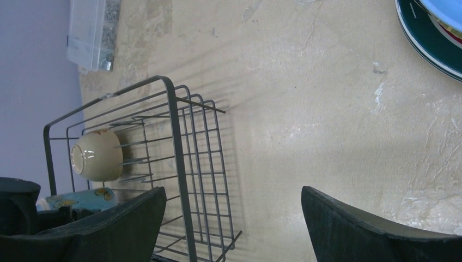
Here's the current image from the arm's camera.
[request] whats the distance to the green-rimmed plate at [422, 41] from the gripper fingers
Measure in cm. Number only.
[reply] 18.6
